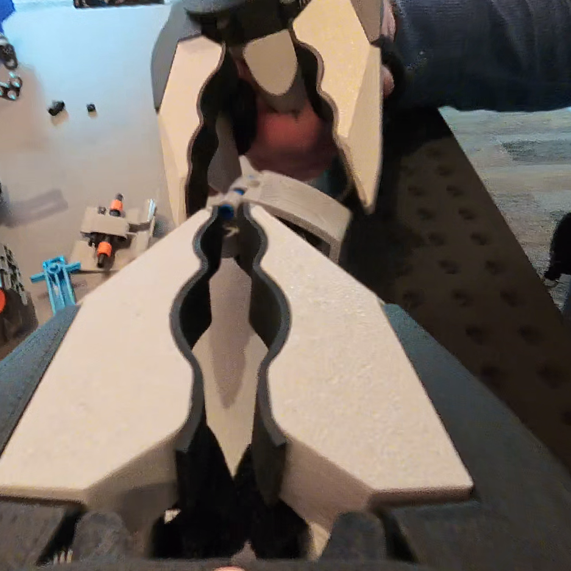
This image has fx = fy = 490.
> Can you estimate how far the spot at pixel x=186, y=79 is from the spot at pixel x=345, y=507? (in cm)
About 18.9 centimeters, straight-line.
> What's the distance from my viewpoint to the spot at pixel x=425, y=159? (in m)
Maybe 0.330 meters.
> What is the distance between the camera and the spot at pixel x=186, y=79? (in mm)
About 204 millimeters from the camera.
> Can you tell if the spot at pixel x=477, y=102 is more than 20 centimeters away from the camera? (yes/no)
Yes
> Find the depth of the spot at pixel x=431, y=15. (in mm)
Roughly 303 millimeters from the viewpoint.
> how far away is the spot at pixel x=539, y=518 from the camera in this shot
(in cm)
6.6 centimeters, roughly.
